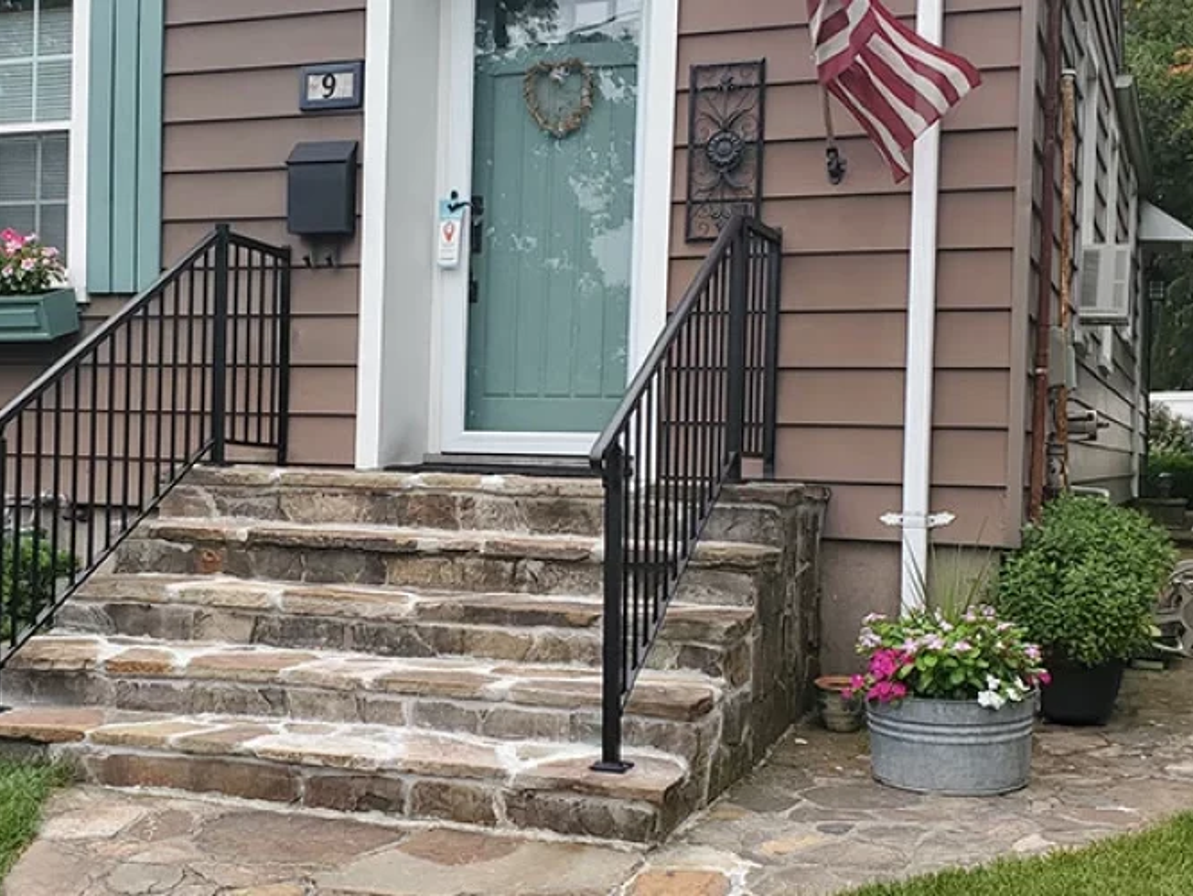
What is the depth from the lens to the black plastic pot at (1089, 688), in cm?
468.0
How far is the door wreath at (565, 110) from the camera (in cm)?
542.2
